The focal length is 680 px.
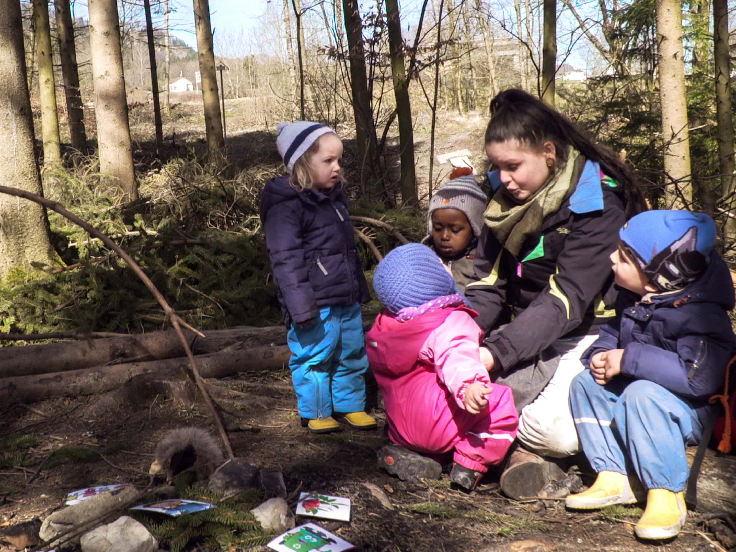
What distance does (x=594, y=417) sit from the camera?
2.86 metres

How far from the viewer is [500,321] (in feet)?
11.7

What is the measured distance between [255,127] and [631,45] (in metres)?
16.2

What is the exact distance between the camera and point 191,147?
15752 millimetres

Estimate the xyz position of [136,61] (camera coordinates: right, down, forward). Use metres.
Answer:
(-15.73, -14.57, 45.79)

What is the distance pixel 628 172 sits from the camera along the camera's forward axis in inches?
124

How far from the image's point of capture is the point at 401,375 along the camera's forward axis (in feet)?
10.5

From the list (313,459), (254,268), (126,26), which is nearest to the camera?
(313,459)

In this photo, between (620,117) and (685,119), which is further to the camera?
(620,117)

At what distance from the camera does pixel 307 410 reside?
3.84 m

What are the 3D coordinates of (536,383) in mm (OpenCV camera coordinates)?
(779, 498, 3128)

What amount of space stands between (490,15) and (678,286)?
711 cm

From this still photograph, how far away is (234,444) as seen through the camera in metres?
3.47

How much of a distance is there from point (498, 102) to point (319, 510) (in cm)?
205

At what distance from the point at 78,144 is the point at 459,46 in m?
7.27

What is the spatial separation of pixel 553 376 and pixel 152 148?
1553 cm

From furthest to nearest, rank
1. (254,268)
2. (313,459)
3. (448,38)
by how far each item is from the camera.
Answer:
(448,38) > (254,268) > (313,459)

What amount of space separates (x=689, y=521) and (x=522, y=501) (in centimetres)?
65

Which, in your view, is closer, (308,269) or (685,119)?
(308,269)

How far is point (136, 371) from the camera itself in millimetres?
4248

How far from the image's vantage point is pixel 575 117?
8556 millimetres

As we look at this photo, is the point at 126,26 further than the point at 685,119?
Yes

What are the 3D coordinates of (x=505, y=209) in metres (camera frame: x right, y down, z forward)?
(0.66, -0.32, 3.25)
